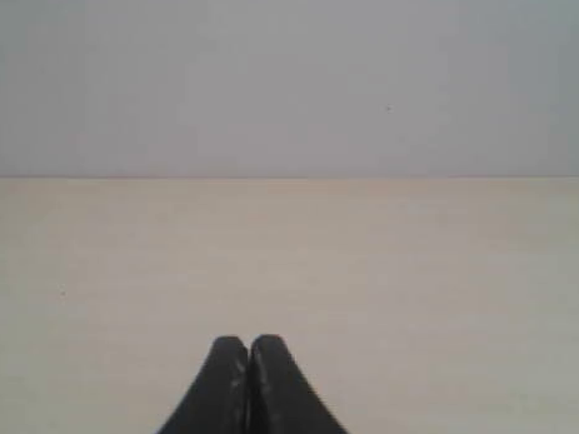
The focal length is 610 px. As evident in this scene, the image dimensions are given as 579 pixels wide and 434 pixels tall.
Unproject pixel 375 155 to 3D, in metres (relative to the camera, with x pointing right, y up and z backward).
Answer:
(0.095, 0.068, -0.693)

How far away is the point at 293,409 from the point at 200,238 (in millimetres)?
497

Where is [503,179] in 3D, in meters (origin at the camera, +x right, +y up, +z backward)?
(0.237, 0.042, -0.707)

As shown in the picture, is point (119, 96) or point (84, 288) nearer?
point (84, 288)

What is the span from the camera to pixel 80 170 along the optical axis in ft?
2.321

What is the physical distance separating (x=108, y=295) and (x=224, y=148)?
0.256 meters

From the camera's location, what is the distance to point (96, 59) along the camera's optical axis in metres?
0.644

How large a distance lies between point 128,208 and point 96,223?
0.133 feet

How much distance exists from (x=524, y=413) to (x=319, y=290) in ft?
0.568

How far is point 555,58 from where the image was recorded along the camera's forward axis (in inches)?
25.12

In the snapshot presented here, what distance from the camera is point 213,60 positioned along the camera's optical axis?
644 mm

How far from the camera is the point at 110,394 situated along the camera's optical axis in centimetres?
39.5

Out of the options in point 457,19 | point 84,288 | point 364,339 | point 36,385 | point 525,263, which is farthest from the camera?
point 457,19

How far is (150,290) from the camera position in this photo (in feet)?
1.637

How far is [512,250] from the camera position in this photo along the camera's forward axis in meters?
0.569

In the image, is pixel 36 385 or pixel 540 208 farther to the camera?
pixel 540 208

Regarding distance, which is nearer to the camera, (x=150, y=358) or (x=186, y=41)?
(x=150, y=358)

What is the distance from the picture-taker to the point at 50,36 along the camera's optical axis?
24.92 inches

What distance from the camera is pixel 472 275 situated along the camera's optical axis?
53.0cm

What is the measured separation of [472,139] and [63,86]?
448 mm

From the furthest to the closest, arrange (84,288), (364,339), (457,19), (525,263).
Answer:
(457,19) → (525,263) → (84,288) → (364,339)

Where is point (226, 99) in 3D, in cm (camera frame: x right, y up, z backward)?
(-6.8, 12.8, -66.4)

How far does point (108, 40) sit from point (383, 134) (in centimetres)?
31.0
